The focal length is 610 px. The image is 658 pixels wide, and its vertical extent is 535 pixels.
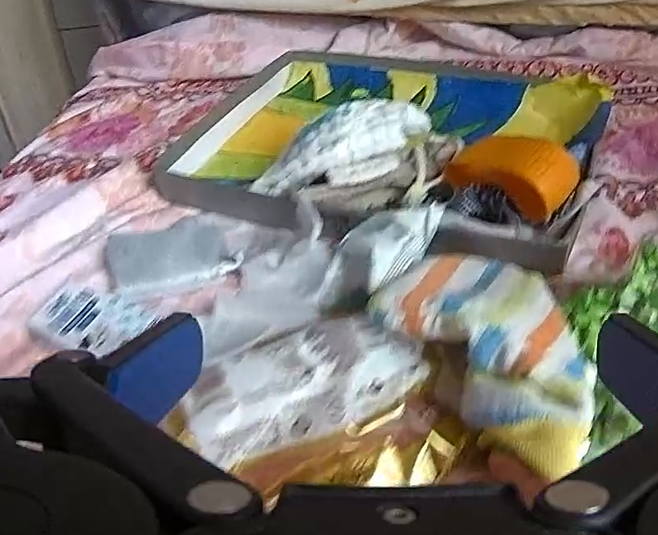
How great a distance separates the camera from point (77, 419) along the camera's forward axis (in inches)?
3.00

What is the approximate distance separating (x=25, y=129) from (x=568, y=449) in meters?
1.337

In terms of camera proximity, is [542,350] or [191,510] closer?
[191,510]

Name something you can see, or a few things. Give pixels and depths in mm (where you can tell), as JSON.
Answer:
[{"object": "striped sock", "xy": [504, 345], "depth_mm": 312}, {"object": "gold-edged packet", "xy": [325, 418], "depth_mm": 339}, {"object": "tray", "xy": [228, 195]}]

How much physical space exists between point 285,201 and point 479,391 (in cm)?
27.2

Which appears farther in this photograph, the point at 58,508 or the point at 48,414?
the point at 48,414

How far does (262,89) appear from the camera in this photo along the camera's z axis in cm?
67.6

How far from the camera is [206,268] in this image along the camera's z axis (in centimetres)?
50.8

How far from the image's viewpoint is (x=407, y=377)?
34.6 centimetres

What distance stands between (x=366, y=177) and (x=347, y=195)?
0.102 feet

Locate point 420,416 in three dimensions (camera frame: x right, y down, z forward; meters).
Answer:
(0.052, 0.088, 0.344)

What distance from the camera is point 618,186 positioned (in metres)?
0.540

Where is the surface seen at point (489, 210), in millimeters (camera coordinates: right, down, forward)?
(131, -46, 480)

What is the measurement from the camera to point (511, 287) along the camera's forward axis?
0.345 meters

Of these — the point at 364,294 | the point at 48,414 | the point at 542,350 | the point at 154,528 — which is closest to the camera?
the point at 154,528

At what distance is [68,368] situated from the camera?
0.295 ft

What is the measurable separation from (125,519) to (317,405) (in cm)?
28.9

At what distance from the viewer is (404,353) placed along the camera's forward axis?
13.87 inches
